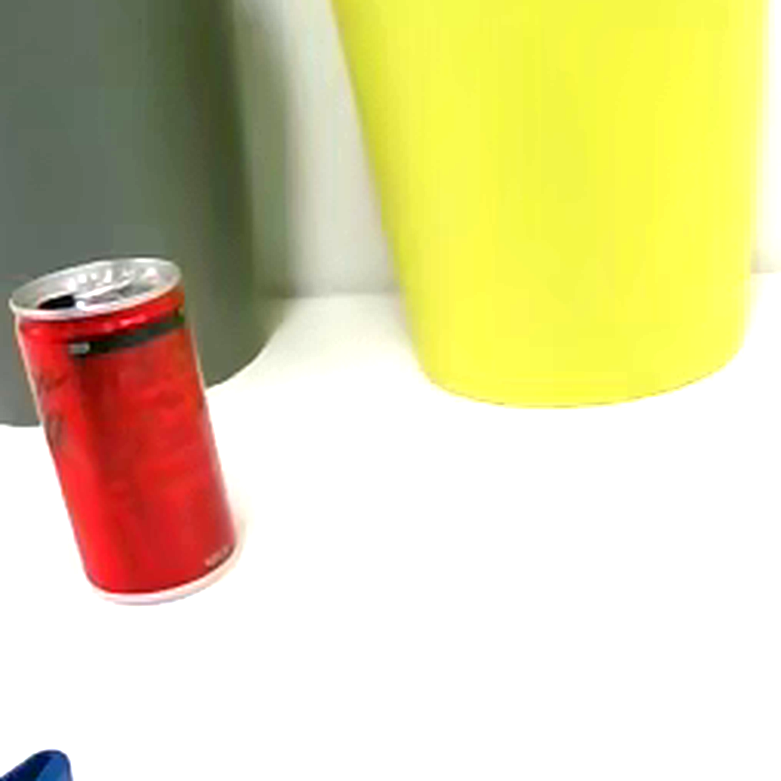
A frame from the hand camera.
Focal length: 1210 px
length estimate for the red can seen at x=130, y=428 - 11.0cm
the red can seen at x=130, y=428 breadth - 5.0cm
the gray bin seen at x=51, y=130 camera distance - 49.5cm
